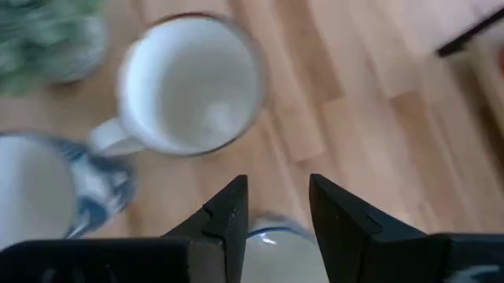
To widen the gripper's gap from the blue-grey mug @ (x=67, y=185), is a move to the left or to the right needed? Answer: right
which direction should the gripper slide sideways so it gets closer to the potted plant @ (x=53, y=35)? Answer: left
From what you can see on screen, is the potted plant @ (x=53, y=35) up or down from the blue-grey mug @ (x=67, y=185)? Answer: up
